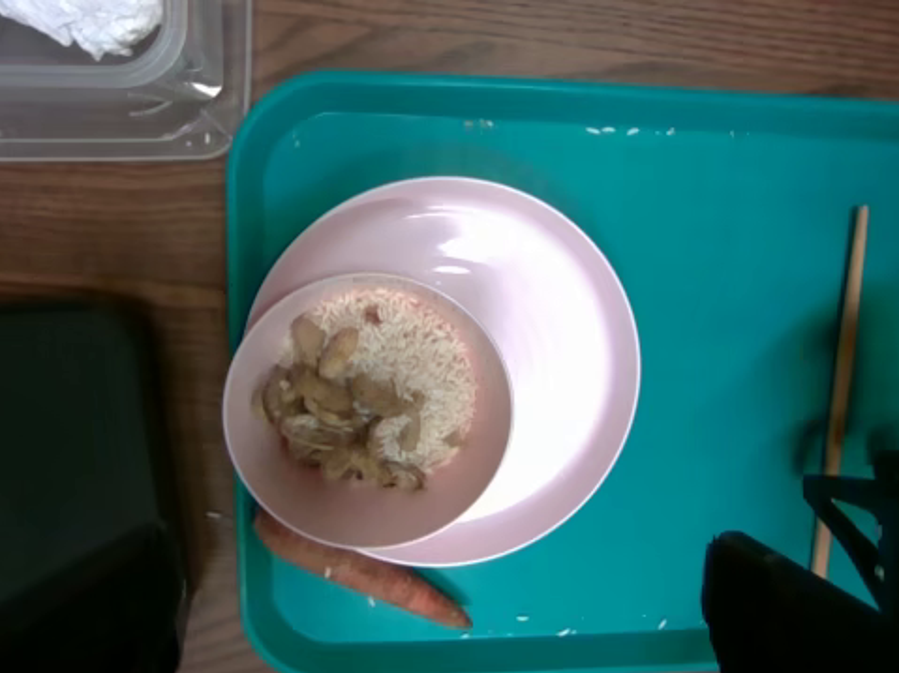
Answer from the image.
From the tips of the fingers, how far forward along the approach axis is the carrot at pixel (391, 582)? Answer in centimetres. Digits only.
14.6
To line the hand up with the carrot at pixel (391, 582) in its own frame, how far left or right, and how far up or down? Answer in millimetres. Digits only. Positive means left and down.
[26, 168]
